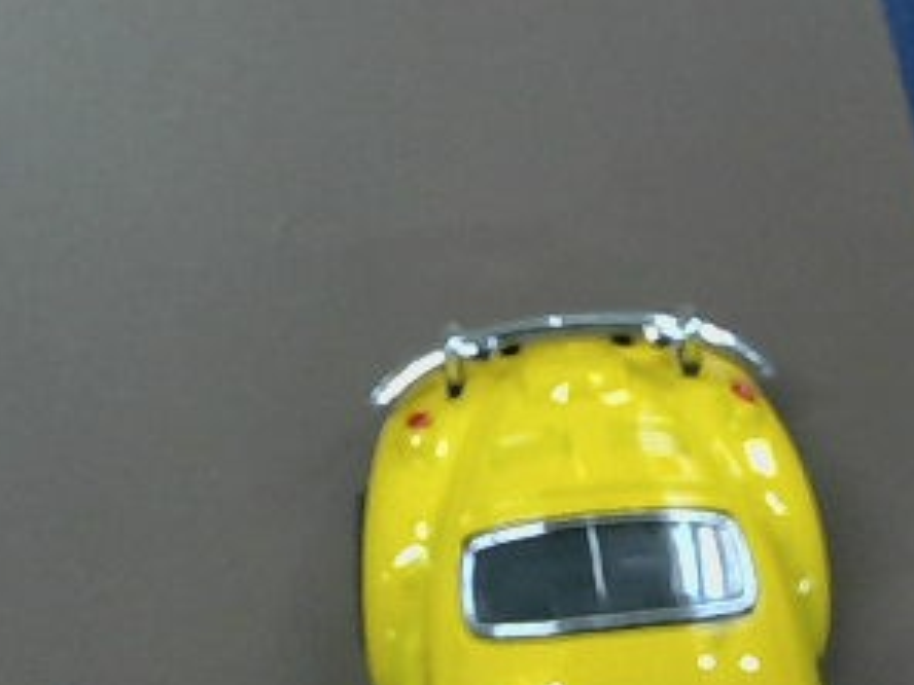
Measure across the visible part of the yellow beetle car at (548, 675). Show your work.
True size ~ 4.3 cm
Endpoints: (374, 682), (816, 666)
Apparent size = sqrt((816 - 374)**2 + (682 - 666)**2) = 442 px
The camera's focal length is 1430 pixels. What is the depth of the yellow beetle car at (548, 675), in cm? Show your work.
Distance = focal length * true size / apparent size = 1430 * 4.3 / 442 = 13.9 cm
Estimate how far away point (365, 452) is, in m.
0.162
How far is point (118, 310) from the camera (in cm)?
16.1
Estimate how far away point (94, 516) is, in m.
0.160
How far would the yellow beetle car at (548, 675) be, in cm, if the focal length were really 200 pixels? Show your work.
Distance = focal length * true size / apparent size = 200 * 4.3 / 442 = 1.9 cm
